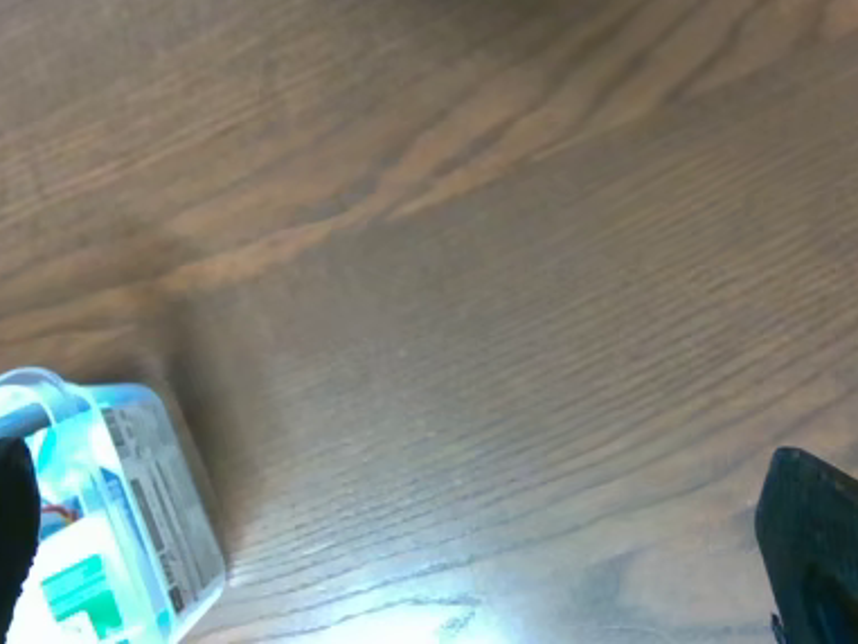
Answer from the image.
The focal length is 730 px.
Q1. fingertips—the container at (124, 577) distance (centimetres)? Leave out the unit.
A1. 24.8

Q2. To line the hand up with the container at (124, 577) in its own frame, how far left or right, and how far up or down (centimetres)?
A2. left: 11.0, down: 17.5

